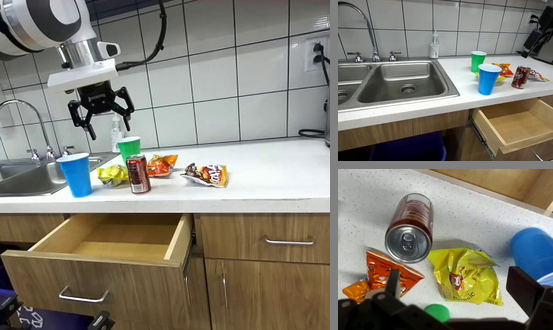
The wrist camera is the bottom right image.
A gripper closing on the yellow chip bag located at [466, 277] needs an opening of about 4 inches.
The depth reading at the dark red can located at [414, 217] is 9 inches.
